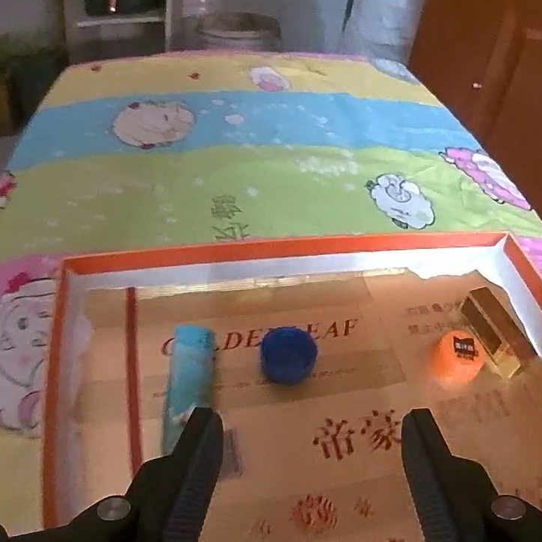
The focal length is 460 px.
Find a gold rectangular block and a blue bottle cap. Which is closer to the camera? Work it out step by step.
Gold rectangular block: at (496, 330), depth ≈ 26.8 cm
Blue bottle cap: at (288, 356), depth ≈ 23.8 cm
Depths: 23.8 < 26.8
Answer: blue bottle cap
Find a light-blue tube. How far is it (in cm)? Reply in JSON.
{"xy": [188, 379], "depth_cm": 22.1}
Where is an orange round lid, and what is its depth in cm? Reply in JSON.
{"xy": [459, 358], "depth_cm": 25.5}
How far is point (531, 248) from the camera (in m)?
0.362
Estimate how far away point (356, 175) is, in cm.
38.9
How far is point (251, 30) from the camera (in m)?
1.381
